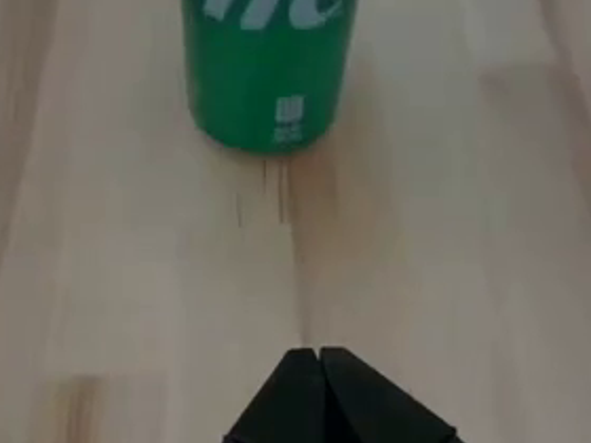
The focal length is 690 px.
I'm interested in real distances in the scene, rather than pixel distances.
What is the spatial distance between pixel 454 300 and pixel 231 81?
0.392 feet

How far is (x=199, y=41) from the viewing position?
259 mm

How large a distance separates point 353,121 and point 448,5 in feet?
0.323

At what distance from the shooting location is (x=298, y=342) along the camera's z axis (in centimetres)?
24.8

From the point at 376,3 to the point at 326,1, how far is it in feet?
0.417

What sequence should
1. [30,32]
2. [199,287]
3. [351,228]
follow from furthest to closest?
[30,32], [351,228], [199,287]

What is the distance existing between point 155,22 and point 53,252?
0.138 metres

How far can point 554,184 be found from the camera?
0.981 feet

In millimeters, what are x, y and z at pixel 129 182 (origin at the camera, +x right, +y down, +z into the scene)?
(-69, -16, 283)

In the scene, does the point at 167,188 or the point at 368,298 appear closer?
the point at 368,298

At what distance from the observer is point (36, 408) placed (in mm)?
225

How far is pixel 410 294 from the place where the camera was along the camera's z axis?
262mm

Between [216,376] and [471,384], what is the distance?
9.0 cm

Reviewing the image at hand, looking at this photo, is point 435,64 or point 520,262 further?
point 435,64

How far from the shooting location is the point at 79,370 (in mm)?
234

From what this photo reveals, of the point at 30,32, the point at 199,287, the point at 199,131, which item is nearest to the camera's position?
the point at 199,287

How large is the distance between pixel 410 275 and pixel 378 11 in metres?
0.155

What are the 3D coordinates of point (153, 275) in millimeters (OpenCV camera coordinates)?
(-55, 21, 259)

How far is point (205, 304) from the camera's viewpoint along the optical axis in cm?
25.3

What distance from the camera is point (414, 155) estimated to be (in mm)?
303

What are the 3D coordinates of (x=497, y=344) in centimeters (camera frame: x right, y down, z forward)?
(7.3, 4.5, 25.3)

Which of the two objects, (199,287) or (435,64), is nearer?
(199,287)

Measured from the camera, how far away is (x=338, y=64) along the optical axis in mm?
274
